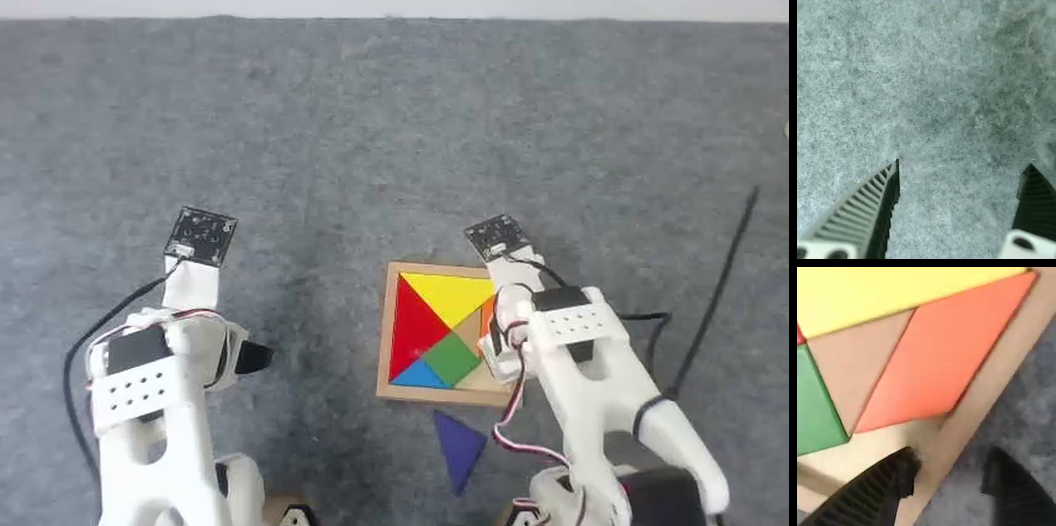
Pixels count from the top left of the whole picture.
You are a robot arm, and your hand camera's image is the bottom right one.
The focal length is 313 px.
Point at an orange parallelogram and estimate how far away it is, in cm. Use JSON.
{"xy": [944, 359], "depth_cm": 10.3}
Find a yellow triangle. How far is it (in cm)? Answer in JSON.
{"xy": [890, 276], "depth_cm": 9.3}
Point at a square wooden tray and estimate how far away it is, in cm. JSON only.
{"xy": [995, 373], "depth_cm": 10.5}
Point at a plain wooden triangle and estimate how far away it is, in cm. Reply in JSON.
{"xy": [857, 355], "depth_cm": 10.3}
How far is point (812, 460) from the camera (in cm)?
12.7
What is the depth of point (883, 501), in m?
0.097
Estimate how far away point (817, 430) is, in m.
0.112
